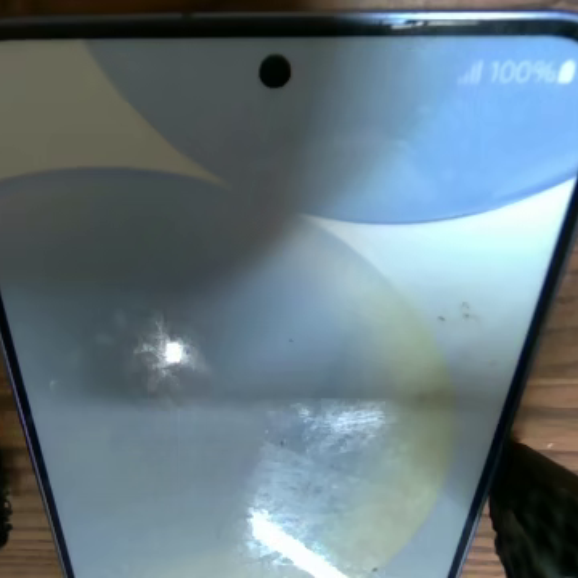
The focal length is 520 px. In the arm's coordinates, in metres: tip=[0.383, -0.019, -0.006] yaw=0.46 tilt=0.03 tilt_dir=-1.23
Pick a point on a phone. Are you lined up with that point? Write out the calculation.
Phone: pixel (275, 190)
Spot straight below the gripper: (227, 474)
Offset right in the picture ≈ 0.005 m
Offset up in the picture ≈ 0.055 m
Picture right, in the arm's axes = (cos(yaw), sin(yaw)) = (cos(0.46), sin(0.46)) = (0.896, 0.444)
Picture up, in the arm's axes = (-sin(yaw), cos(yaw)) = (-0.444, 0.896)
Move = offset right * picture right + offset up * picture up = 0.005 * (0.896, 0.444) + 0.055 * (-0.444, 0.896) = (-0.020, 0.052) m
New position = tip + move = (0.383, -0.019) + (-0.020, 0.052) = (0.363, 0.033) m
Distance to move = sqrt((-0.020)^2 + 0.052^2) = 0.056 m
Lined up (within 0.02 m)? 0.056 >= 0.02, so no
